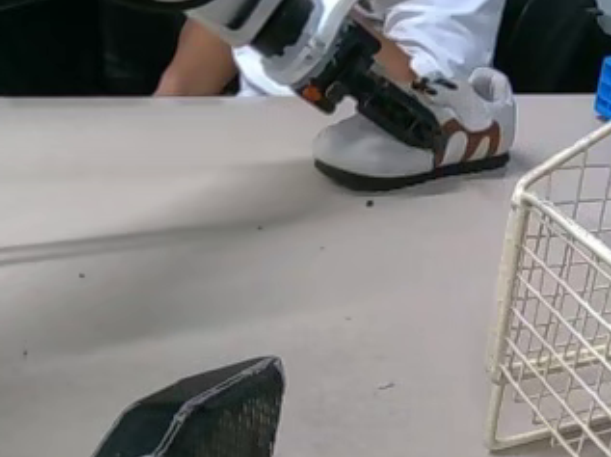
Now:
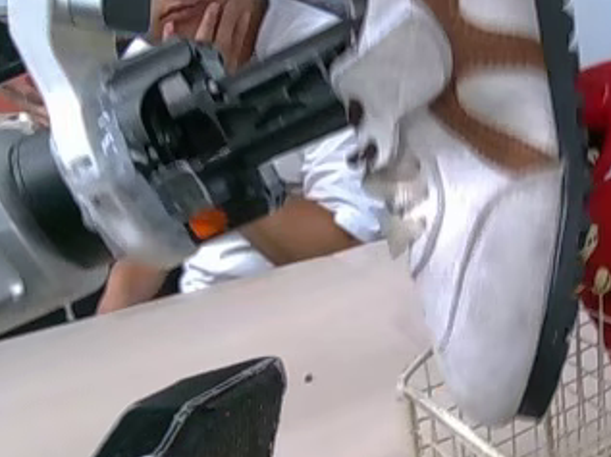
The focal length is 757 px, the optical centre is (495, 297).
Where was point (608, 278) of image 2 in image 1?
out of view
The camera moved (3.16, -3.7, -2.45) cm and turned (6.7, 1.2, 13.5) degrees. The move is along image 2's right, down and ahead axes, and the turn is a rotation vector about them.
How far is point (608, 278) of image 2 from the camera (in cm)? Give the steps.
Same point in image 1: out of view, so can't triangulate
Depth by eye ≈ 24.5 cm
